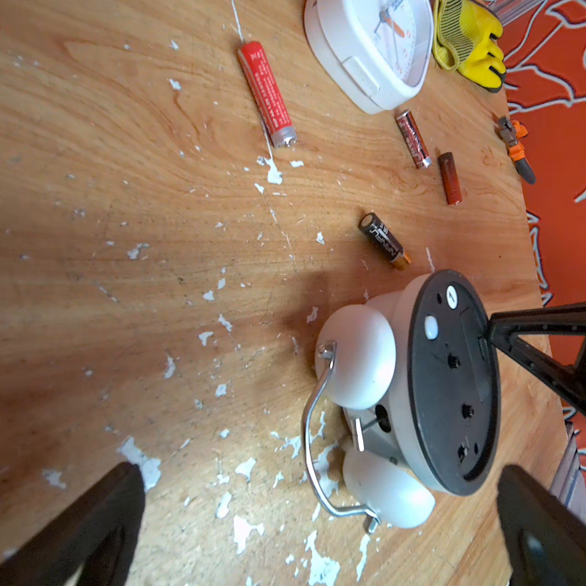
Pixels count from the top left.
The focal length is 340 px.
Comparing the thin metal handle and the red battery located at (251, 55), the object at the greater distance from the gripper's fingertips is the red battery.
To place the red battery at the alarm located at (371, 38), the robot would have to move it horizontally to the right in the image.
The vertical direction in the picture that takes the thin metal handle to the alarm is up.
